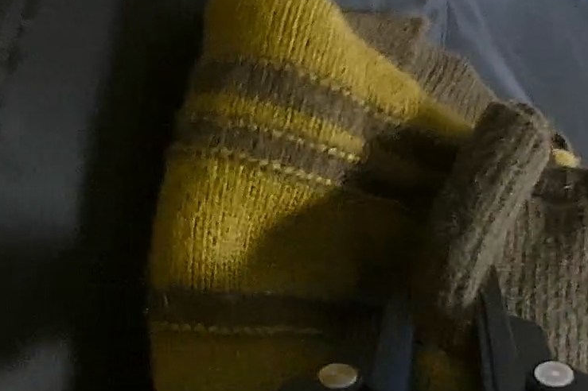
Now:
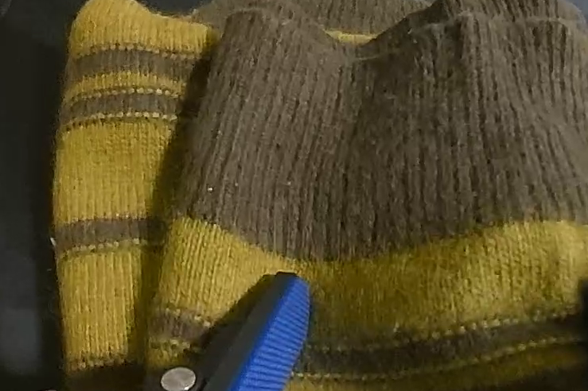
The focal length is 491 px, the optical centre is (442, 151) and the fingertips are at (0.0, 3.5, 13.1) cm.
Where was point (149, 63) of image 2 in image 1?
[350, 116]
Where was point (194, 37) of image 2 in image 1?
[405, 97]
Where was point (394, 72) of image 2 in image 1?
[557, 232]
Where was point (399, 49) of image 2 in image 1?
[559, 207]
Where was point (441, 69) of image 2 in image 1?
out of view
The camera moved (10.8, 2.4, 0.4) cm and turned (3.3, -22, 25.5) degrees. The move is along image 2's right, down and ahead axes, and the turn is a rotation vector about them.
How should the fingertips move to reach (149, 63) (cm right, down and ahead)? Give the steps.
Match in image 1: (350, 116)
Lens distortion: too large to triangulate
Depth by eye ≈ 12.5 cm
Right of the camera ≈ -8.7 cm
Down from the camera ≈ -2.6 cm
From the fingertips = (right, down, depth) - fingertips = (-8.7, -2.6, 12.5) - (0.0, 3.5, 13.1) = (-8.7, -6.1, -0.6) cm
Would the fingertips close on that exact spot? no
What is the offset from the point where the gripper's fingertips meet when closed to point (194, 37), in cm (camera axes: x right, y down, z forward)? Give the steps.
Match in image 1: (405, 97)
Lens distortion: significant, but it mostly cancels in the depth
With the camera's turn undone = (405, 97) rotated by (-3.3, 22, -25.5) degrees = (577, 103)
Parallax in x = 577 - 194 = 383 px
Pixels from centre = 577 - 442 = 135 px
Depth = (focal length · move right - pixels from centre · move ahead) / parallax = (491 · 10.8 - 135 · 0.4) / 383 = (5302.8 - 54) / 383 = 5248.8 / 383 = 13.7 cm
Right of the camera ≈ -7.8 cm
Down from the camera ≈ -3.6 cm
From the fingertips = (right, down, depth) - fingertips = (-7.8, -3.6, 13.7) - (0.0, 3.5, 13.1) = (-7.8, -7.1, 0.6) cm
Would the fingertips close on that exact spot? no
